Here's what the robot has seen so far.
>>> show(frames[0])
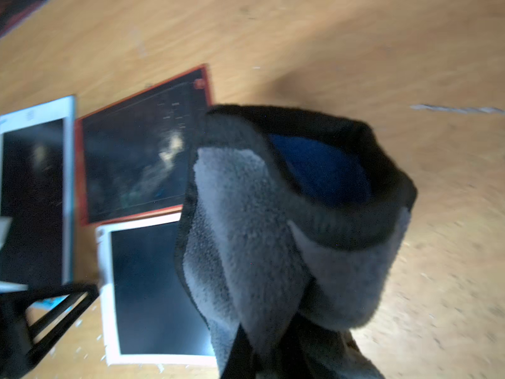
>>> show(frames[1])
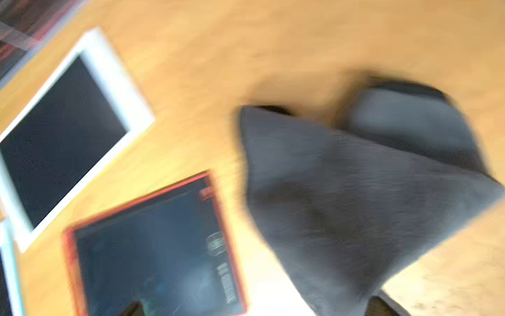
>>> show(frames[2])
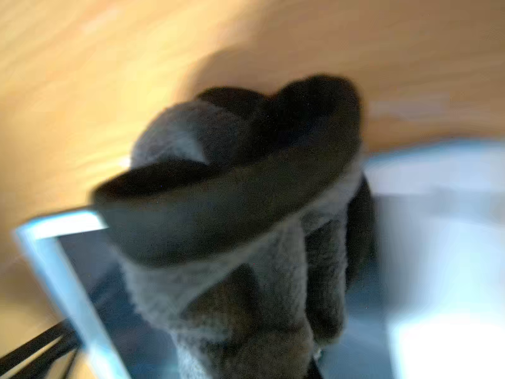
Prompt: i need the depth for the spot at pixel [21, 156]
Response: 137 mm, roughly.

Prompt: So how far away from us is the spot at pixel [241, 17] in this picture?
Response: Depth: 71 mm.

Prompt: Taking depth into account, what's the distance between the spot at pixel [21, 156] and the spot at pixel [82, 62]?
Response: It's about 85 mm.

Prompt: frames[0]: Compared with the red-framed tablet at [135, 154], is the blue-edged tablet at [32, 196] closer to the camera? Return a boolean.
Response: false

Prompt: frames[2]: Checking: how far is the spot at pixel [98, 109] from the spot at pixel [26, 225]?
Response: I'd say 119 mm.

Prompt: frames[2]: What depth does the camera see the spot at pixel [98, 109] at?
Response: 104 mm or so.

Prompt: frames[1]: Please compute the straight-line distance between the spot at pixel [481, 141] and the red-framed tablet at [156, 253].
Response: They're about 325 mm apart.

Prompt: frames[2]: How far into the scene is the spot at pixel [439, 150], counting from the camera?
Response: Somewhere near 62 mm.

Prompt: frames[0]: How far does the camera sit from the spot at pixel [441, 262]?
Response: It's about 164 mm away.

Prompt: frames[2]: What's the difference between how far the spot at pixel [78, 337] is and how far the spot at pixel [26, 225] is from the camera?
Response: 31 mm.

